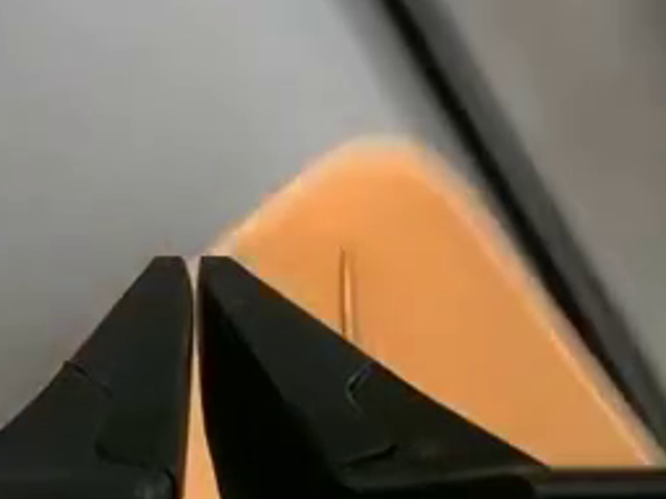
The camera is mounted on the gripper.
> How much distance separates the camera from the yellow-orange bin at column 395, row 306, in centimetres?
Around 28.8 centimetres.
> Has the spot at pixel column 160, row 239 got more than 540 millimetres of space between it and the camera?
No.
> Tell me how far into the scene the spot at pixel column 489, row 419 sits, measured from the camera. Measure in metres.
Close to 0.294 metres.
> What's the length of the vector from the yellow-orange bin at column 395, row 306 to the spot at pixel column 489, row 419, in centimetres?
Around 4.5 centimetres.
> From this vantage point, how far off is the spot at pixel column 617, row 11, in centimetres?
211.2 centimetres.
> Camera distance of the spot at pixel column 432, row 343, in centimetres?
Roughly 28.8 centimetres from the viewpoint.
